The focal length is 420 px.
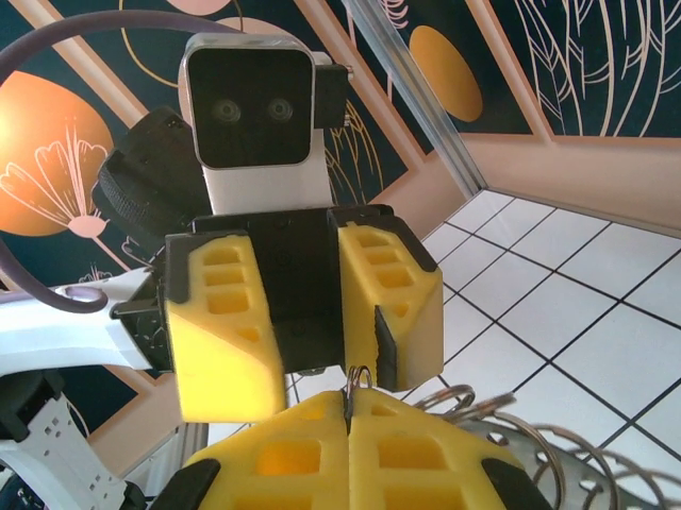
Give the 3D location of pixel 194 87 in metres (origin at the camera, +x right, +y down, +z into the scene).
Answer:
(-0.050, -0.059, 0.142)

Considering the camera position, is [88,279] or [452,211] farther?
[452,211]

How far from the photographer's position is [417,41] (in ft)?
2.263

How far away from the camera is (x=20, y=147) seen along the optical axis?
665 mm

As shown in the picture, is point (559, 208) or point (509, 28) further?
point (559, 208)

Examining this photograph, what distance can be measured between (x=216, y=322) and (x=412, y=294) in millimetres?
52

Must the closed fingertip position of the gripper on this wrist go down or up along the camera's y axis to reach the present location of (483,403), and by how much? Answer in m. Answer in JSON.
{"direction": "down", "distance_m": 0.122}

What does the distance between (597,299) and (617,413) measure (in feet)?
0.469

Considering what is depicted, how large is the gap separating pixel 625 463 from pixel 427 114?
25.01 inches

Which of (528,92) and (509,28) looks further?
(528,92)

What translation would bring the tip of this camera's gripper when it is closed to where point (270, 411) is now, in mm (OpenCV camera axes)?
(-18, 1, 6)

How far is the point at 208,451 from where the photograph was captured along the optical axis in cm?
6.6

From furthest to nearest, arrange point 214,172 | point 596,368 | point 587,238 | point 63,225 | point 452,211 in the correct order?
point 452,211, point 63,225, point 587,238, point 596,368, point 214,172

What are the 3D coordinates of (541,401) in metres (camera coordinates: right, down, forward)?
(0.201, 0.142, 0.418)

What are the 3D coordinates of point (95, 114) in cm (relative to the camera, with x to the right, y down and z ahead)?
(-39.9, -23.7, 67.9)

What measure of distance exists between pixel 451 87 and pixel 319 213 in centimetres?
62.9

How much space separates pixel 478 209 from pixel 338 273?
66.9cm

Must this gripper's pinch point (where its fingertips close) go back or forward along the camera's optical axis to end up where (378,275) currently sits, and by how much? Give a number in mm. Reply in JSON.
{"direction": "forward", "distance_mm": 32}

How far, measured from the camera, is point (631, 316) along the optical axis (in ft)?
1.394

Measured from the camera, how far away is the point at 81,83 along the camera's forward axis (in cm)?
66.2

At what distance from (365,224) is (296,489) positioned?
0.108 metres

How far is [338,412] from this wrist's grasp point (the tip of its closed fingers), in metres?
0.016

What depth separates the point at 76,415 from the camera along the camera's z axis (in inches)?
32.01

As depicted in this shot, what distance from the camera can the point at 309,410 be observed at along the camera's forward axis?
0.080 meters

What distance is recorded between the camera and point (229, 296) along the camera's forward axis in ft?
0.372

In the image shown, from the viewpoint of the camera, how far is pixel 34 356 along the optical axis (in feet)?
1.006

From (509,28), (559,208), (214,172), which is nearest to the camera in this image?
(214,172)
